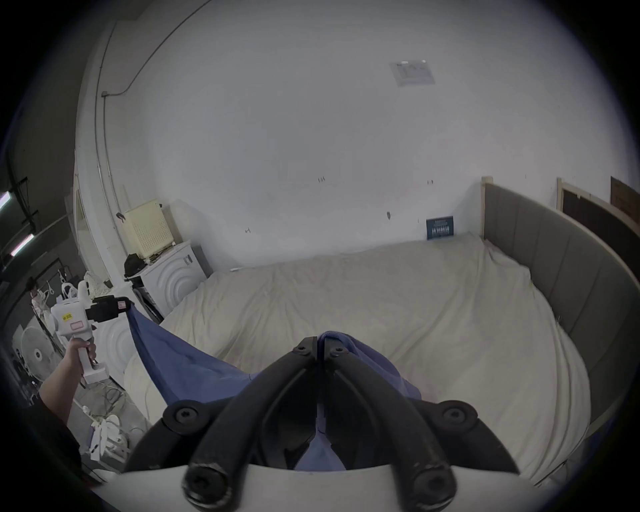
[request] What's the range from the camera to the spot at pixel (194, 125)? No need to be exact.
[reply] 1.0 meters.
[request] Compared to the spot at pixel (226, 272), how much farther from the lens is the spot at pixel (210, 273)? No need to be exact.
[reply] 0.3 meters.
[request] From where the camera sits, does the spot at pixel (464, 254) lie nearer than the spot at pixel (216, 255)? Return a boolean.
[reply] True
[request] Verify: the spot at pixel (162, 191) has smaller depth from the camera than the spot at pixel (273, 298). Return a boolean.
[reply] False
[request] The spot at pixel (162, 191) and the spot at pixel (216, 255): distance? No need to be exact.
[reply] 0.9 meters.
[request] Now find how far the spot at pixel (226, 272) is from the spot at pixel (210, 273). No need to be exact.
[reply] 0.5 meters.
